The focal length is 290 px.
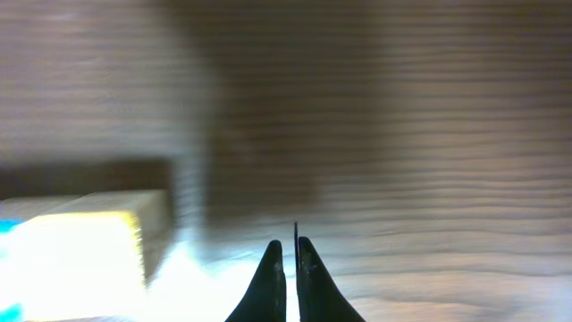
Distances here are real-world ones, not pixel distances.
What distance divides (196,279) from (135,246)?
0.041 m

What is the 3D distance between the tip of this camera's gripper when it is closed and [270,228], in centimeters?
2.6

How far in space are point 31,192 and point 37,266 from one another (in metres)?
0.041

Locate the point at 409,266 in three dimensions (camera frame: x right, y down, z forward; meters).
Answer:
(0.056, 0.047, 0.128)

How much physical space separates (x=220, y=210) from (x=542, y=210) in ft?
0.475

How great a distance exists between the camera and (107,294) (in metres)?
0.084

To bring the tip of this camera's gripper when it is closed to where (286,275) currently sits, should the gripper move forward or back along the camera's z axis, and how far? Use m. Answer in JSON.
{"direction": "back", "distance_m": 0.023}

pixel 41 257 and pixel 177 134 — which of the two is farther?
pixel 177 134

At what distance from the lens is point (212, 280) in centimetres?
11.9

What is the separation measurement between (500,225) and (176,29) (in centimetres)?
16.0

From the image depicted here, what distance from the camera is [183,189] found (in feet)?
0.374

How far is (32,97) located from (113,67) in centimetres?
3.1

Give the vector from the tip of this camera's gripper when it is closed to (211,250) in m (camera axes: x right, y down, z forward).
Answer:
(-0.029, 0.002, 0.023)

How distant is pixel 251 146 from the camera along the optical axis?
115mm

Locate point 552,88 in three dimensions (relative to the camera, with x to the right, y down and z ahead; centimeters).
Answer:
(11.8, -3.1, 12.6)

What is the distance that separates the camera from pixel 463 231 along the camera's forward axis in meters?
0.129

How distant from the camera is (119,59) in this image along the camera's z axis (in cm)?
10.7

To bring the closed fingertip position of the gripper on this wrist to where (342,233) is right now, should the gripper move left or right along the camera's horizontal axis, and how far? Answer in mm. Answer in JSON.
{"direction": "right", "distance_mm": 25}

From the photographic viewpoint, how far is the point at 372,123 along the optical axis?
11.9 cm

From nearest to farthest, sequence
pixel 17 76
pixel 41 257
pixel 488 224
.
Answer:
pixel 41 257, pixel 17 76, pixel 488 224

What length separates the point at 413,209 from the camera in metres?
0.125

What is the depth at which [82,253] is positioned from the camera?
0.082 meters

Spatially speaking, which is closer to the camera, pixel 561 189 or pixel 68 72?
pixel 68 72

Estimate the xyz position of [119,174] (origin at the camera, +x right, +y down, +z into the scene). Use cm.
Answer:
(-6.3, 0.6, 11.1)

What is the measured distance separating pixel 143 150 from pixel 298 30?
0.249 ft

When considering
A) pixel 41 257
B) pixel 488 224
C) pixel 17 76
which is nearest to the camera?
pixel 41 257

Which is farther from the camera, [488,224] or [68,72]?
[488,224]
